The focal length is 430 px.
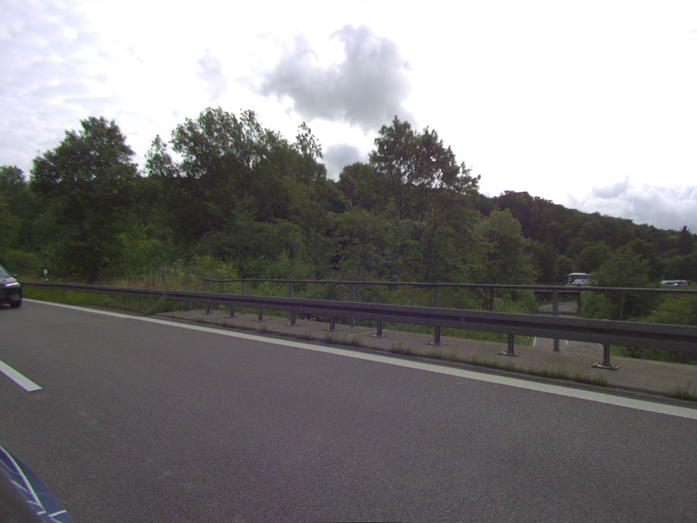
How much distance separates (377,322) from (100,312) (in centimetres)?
1262

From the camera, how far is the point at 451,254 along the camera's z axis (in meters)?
34.4

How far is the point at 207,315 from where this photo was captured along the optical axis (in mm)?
14028

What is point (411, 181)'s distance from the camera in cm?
3600

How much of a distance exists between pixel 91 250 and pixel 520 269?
42.5m

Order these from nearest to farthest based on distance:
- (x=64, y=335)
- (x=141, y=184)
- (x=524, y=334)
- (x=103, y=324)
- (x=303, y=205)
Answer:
(x=524, y=334), (x=64, y=335), (x=103, y=324), (x=141, y=184), (x=303, y=205)

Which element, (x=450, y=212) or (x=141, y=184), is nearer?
(x=141, y=184)

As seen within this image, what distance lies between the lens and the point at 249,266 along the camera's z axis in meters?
26.6

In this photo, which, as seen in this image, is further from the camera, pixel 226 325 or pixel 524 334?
pixel 226 325

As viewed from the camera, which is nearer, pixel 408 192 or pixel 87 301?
pixel 87 301

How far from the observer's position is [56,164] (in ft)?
103

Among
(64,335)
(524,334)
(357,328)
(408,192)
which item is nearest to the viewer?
(524,334)

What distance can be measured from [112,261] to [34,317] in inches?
944

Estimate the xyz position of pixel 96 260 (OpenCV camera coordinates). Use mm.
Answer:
(-17500, -44, 31004)

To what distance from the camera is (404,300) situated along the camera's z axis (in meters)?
24.6

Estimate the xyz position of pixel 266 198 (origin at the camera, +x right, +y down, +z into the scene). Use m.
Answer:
(-7.49, -5.63, 40.62)

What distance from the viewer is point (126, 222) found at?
32370 millimetres

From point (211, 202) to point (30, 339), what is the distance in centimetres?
2544

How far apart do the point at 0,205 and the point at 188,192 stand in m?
29.0

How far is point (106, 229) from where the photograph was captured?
3168 centimetres

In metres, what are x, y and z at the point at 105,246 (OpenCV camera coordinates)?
(-17.09, -1.05, 31.46)

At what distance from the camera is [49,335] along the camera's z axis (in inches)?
414

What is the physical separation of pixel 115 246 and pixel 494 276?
35.2 meters
